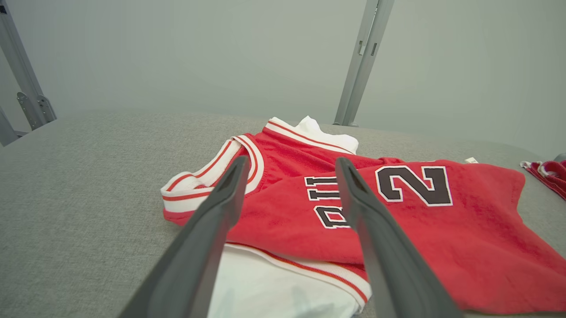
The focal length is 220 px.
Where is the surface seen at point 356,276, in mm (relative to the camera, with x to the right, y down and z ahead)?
(57, 96, 163)

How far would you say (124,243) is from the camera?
0.18m

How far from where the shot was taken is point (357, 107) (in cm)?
74.2

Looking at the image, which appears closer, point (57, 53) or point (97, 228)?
point (97, 228)

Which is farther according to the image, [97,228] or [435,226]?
[435,226]

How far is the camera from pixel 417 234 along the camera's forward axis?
20.6cm

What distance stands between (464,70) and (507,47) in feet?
0.46

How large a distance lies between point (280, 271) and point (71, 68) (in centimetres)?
86.2

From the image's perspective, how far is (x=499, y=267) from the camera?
177 mm

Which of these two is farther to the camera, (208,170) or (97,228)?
(208,170)

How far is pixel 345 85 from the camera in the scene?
2.276 ft

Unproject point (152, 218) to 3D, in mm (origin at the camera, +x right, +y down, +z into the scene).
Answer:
(-124, 64, 203)

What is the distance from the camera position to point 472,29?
606 mm

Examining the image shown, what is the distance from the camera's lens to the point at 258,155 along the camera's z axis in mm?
282

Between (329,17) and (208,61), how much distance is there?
364 mm

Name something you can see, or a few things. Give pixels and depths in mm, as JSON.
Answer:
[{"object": "garment", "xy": [411, 225], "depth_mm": 213}]

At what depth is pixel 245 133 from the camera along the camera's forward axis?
360mm

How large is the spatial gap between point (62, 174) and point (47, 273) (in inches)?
5.11
